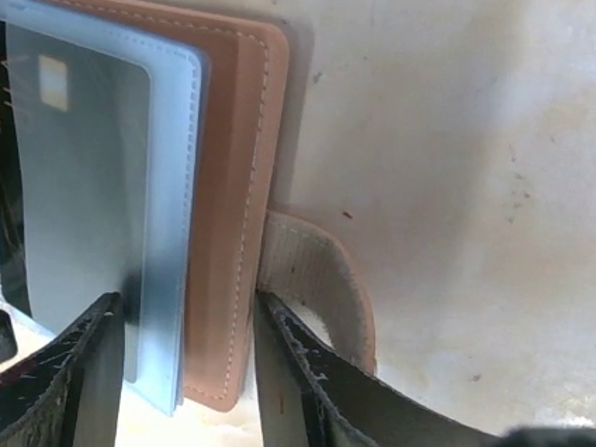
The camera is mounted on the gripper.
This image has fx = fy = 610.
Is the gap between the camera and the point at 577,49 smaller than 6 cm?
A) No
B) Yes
A

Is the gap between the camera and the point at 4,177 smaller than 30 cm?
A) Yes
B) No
A

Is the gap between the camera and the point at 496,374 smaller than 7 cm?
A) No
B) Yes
A

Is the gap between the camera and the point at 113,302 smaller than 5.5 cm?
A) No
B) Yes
A

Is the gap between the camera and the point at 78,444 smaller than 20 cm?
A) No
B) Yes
B

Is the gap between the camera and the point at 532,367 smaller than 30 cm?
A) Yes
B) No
A

